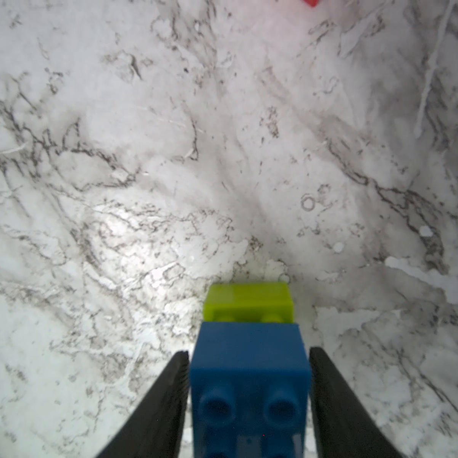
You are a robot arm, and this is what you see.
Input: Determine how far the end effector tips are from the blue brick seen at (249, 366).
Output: 31 millimeters in a straight line.
